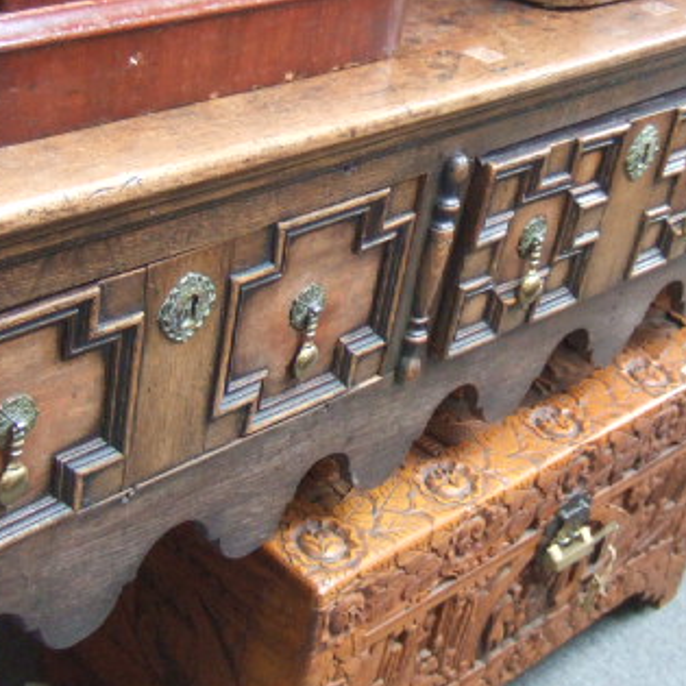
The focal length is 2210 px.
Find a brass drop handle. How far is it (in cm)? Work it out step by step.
Location: (11, 447)
Edges: (7, 508), (20, 393)
Size in pixels = sqrt((20 - 7)^2 + (508 - 393)^2) = 116 px
Actual size: about 8.2 cm
Depth = focal length * actual size / size in pixels = 2210 * 8.2 / 116 = 156.2 cm
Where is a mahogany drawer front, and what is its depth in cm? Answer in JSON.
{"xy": [131, 380], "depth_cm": 161.9}
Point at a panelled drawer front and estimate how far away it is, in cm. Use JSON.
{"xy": [602, 203], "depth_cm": 197.5}
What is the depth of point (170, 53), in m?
1.563
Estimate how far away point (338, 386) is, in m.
1.823
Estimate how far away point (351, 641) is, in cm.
203.2
